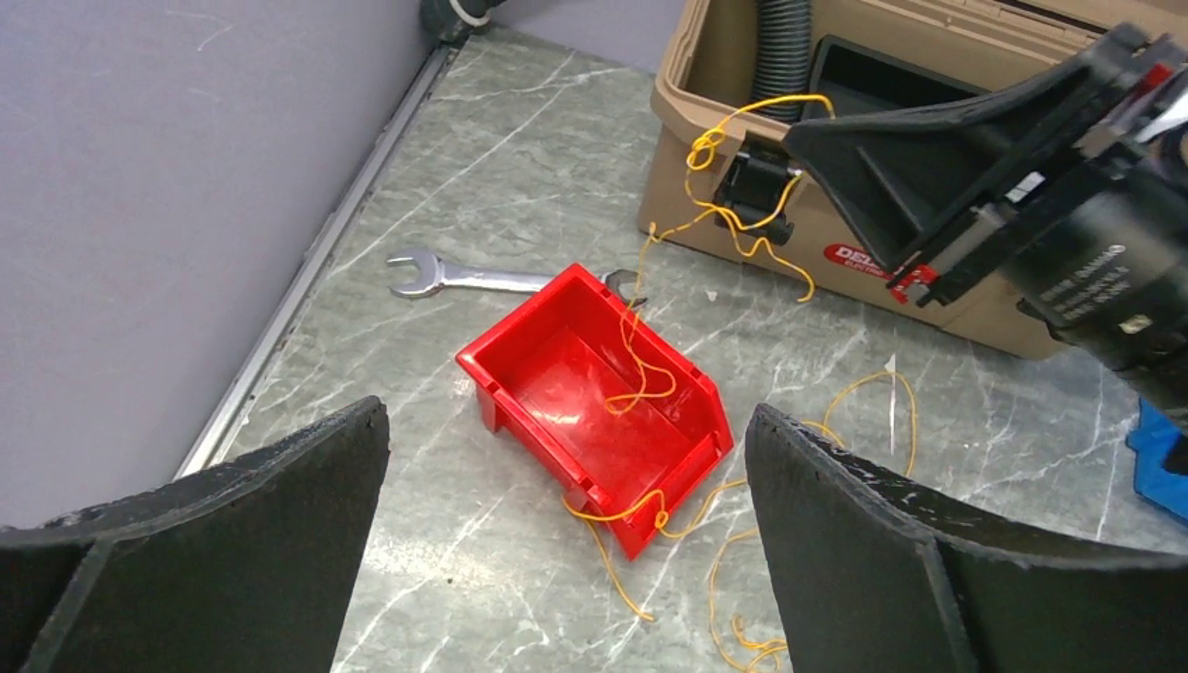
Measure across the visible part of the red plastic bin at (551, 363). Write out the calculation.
Physical span ~ 18.2 cm
Opposite edges: (506, 317), (691, 489)
Apparent span = sqrt((691 - 506)**2 + (489 - 317)**2) = 253 px
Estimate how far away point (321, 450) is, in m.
0.110
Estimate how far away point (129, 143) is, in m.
0.329
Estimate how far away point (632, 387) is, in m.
0.501
